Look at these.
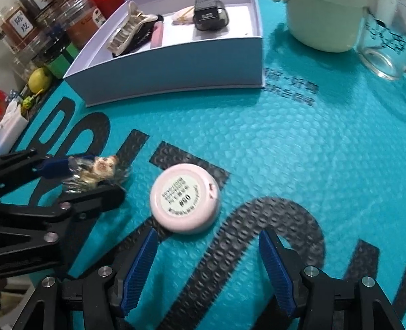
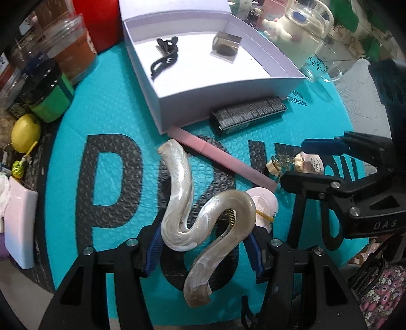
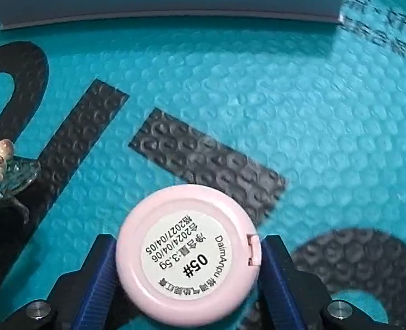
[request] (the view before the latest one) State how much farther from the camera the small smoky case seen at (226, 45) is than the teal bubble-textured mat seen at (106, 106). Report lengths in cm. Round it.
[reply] 3 centimeters
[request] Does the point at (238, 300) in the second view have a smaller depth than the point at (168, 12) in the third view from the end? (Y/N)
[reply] Y
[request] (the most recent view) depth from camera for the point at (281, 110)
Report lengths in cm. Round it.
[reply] 15 centimeters
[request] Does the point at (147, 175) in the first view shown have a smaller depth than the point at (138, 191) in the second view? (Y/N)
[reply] N
